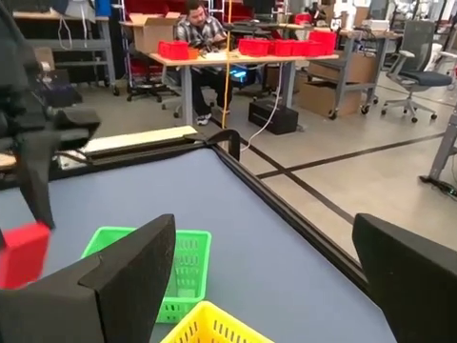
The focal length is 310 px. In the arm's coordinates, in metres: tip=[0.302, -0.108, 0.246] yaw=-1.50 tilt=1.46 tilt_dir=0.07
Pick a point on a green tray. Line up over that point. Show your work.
Green tray: pixel (193, 252)
Where the gripper would land: below the picture
Gap right in the picture ~ -0.061 m
Gap up in the picture ~ 0.230 m
Picture right, in the arm's axes = (cos(yaw), sin(yaw)) = (cos(-1.50), sin(-1.50)) = (0.071, -0.997)
Picture up, in the arm's axes = (-sin(yaw), cos(yaw)) = (0.997, 0.071)
Move = gap right * picture right + gap up * picture up = -0.061 * (0.071, -0.997) + 0.230 * (0.997, 0.071) = (0.225, 0.077) m
Goal = tip + move = (0.302, -0.108) + (0.225, 0.077) = (0.527, -0.031) m
Distance to move = sqrt(0.225**2 + 0.077**2) = 0.238 m
Lined up already (within 0.02 m)? 0.238 >= 0.02, so no
